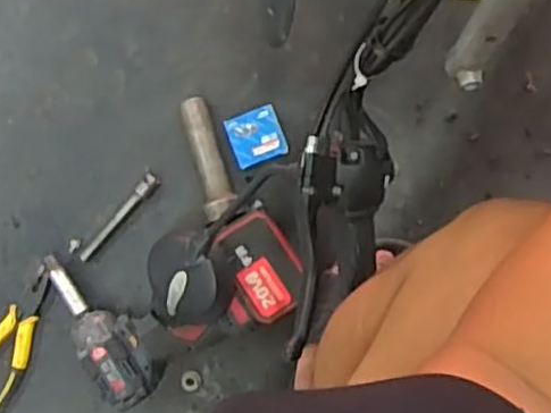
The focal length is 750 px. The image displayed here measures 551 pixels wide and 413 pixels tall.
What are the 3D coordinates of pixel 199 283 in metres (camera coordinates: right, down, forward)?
(-0.081, 0.081, 0.782)

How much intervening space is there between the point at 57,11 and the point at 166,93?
0.560ft

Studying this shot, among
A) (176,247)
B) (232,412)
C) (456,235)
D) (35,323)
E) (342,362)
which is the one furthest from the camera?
(35,323)

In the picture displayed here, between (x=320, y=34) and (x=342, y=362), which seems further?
(x=320, y=34)

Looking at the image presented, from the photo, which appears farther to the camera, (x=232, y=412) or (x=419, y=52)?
(x=419, y=52)

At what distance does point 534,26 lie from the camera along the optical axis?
892 mm

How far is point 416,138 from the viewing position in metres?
0.89

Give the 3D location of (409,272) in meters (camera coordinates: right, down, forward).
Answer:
(0.086, 0.043, 0.488)

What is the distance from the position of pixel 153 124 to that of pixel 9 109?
0.18m

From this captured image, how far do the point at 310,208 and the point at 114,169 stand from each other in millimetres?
387

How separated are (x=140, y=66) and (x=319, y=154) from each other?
0.39 metres

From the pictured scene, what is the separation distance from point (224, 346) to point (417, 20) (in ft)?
1.56

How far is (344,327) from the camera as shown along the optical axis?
53.4 centimetres

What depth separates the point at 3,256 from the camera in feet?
2.90

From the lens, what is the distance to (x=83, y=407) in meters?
0.89

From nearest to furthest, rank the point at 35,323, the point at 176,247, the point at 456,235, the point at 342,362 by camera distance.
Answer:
the point at 456,235, the point at 342,362, the point at 176,247, the point at 35,323

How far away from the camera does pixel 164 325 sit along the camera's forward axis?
84.9 centimetres

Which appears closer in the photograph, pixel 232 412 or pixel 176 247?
pixel 232 412

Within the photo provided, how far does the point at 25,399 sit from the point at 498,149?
2.085ft

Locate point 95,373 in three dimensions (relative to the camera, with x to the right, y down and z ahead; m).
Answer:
(-0.200, 0.186, 0.820)

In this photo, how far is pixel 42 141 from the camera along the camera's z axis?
90.7 cm

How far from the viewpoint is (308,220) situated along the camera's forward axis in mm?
616

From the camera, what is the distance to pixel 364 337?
0.51 metres
